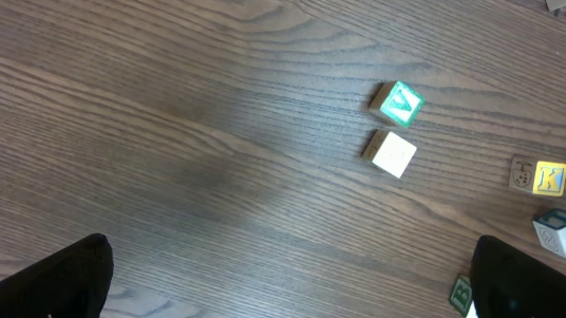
The range from the camera to the yellow block located at x=551, y=170 is 30.3 centimeters.
From the hand's current position, the yellow block located at x=551, y=170 is to the right.
